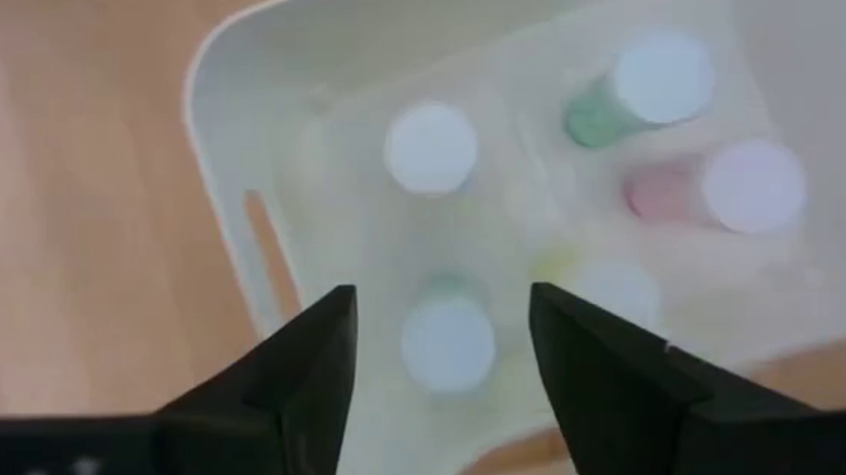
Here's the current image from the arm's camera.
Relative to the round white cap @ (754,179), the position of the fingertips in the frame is lower.
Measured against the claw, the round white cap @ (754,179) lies right.
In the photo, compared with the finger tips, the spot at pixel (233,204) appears higher.
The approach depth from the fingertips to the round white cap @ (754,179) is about 1.2 inches.
